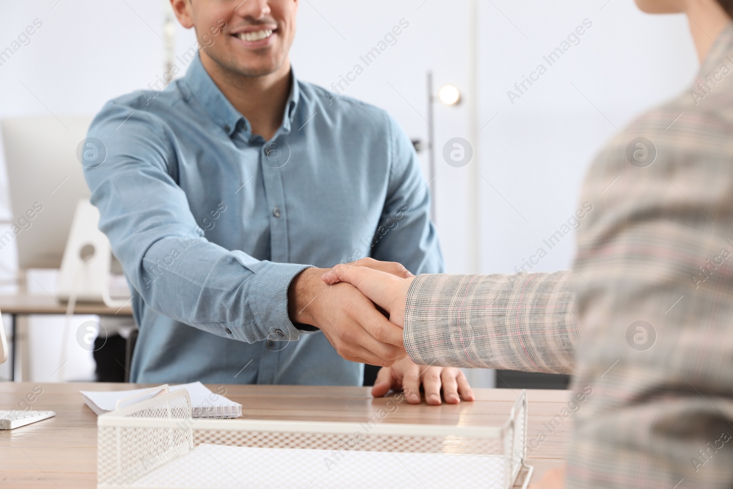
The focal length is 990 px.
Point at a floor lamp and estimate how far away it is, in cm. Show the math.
Pixel: (445, 99)
Edge pixels: (430, 219), (432, 73)
Apparent span = √((432 - 430)² + (219 - 73)²) = 146 px
True span ≈ 41.2 cm
Distance = focal length · true span / apparent span = 990 · 41.2 / 146 = 279.4 cm
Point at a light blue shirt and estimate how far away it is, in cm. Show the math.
Pixel: (248, 222)
Edge pixels: (113, 249), (427, 187)
Apparent span = √((427 - 113)² + (249 - 187)²) = 320 px
True span ≈ 47.3 cm
Distance = focal length · true span / apparent span = 990 · 47.3 / 320 = 146.3 cm
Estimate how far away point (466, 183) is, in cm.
318.5
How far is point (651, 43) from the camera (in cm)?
293.0
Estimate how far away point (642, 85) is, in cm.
294.6
